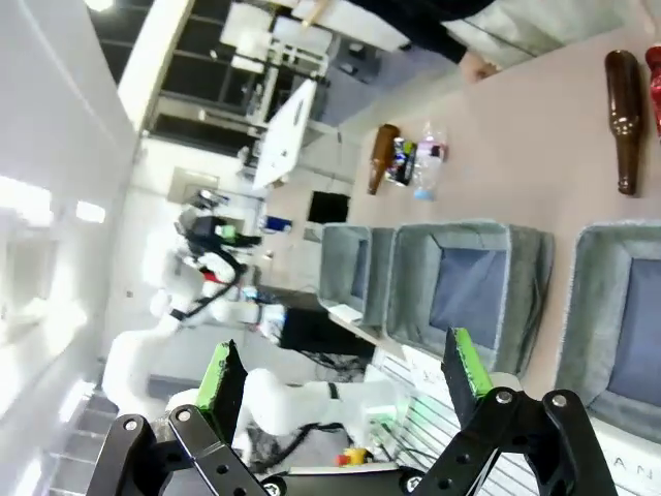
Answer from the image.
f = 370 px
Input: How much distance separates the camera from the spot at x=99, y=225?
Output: I'd estimate 3.92 metres.
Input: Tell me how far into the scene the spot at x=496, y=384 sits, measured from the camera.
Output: It's 0.10 metres away.
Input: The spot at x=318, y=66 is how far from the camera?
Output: Roughly 4.66 metres.
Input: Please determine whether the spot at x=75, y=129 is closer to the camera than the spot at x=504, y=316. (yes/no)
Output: No.
